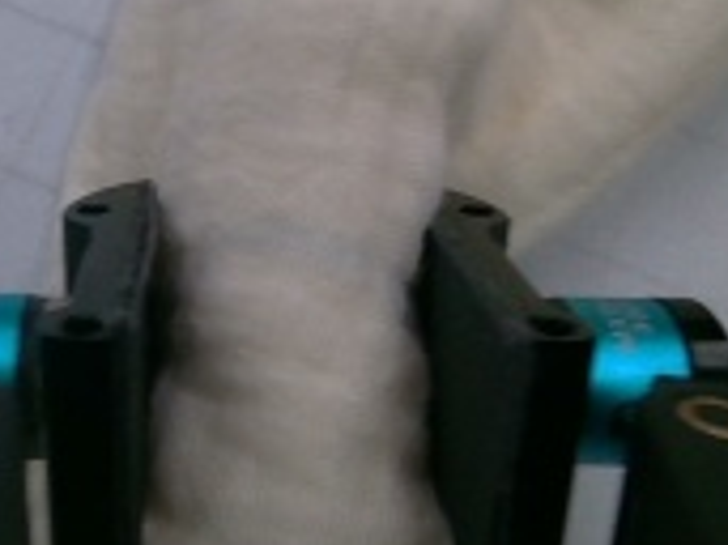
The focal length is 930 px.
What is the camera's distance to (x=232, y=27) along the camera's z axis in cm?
8.9

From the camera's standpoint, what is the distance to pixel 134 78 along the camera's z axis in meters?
0.096

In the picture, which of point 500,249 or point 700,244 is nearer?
point 500,249

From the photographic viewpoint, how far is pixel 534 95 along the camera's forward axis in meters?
0.100

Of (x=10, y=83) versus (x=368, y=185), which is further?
(x=10, y=83)

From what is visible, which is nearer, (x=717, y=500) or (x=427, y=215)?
(x=717, y=500)

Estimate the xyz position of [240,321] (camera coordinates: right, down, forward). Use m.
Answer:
(-0.011, 0.004, 0.082)

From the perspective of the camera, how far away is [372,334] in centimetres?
8.4

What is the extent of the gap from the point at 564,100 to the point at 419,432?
0.039 meters

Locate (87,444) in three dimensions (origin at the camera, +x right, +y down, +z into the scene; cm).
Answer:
(-2.1, 1.3, 6.8)

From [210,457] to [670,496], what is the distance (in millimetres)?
36

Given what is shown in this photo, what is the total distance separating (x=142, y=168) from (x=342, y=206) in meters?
0.022

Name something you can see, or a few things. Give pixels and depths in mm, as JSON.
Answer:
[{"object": "bunched fabric", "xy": [287, 347], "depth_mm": 82}]

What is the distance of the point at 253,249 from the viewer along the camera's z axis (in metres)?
0.084

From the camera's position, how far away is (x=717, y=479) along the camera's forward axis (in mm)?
69

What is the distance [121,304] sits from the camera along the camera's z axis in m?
0.069

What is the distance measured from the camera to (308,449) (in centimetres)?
8.2
